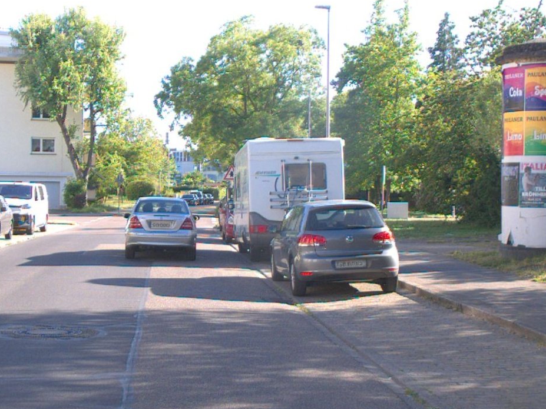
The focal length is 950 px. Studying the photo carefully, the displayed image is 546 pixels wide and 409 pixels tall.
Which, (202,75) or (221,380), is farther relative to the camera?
(202,75)

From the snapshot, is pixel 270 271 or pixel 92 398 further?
pixel 270 271

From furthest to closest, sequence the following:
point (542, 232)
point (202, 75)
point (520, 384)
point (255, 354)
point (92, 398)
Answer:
point (202, 75)
point (542, 232)
point (255, 354)
point (520, 384)
point (92, 398)

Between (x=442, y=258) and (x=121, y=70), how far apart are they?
60627 millimetres

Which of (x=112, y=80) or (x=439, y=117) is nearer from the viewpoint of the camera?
(x=439, y=117)

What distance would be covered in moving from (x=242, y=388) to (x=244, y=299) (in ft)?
23.2

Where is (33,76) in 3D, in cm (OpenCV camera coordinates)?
(-1860, -951, 7245)

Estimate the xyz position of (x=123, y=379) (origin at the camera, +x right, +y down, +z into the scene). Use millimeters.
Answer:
(-1284, 1436, 8120)

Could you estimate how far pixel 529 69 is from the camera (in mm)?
19566

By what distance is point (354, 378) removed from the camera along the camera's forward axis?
28.1 feet

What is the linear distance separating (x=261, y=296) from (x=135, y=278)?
10.2ft

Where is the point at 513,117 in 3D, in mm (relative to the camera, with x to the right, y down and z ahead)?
(4820, -1674, 19816)

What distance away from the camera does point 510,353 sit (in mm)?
9968

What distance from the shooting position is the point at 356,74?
2978 inches

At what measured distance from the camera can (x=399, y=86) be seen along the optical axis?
73.9 meters

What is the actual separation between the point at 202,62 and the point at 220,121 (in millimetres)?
4353

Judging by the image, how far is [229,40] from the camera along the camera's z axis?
70.2 m

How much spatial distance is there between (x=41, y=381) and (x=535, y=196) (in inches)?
542

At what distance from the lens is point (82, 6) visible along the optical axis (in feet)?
245

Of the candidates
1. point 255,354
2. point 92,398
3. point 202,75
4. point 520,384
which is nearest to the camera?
point 92,398

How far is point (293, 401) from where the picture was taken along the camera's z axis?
292 inches

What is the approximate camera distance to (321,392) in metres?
7.74

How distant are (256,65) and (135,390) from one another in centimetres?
6205
